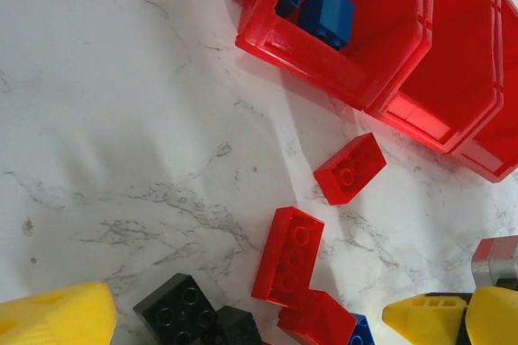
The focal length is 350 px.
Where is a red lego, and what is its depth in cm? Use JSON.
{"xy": [357, 163], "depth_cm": 28.7}
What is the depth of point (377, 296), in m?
0.315
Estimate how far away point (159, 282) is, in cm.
20.3
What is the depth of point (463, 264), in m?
0.411
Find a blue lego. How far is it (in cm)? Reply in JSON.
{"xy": [327, 13], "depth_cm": 26.3}
